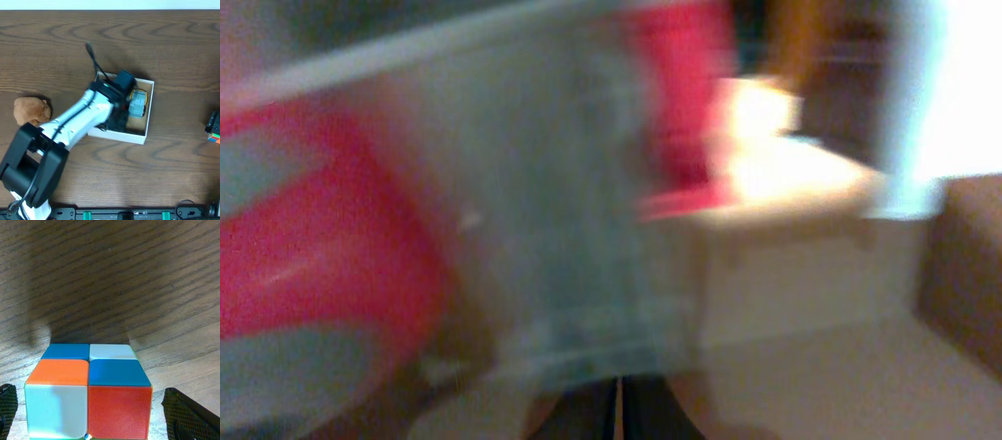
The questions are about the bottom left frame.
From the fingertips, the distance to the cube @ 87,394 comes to 2.3 cm.
